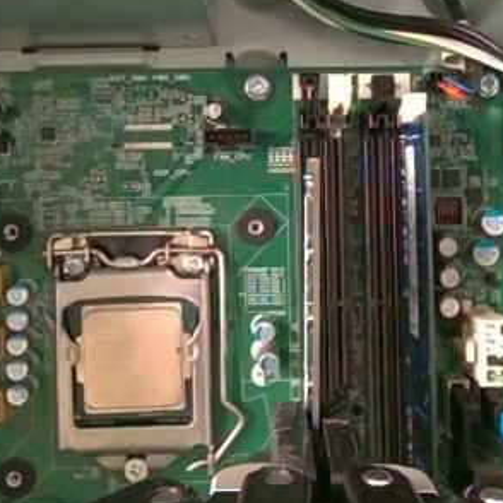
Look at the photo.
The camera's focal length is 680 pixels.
1. From the camera, how far is the motherboard seen at (38, 291)?
A: 407 millimetres
B: 289 millimetres
C: 206 millimetres
C
2. Check the length of the CPU socket.
A: 145 millimetres
B: 66 millimetres
B
3. The CPU socket width?
A: 46 millimetres
B: 31 millimetres
A
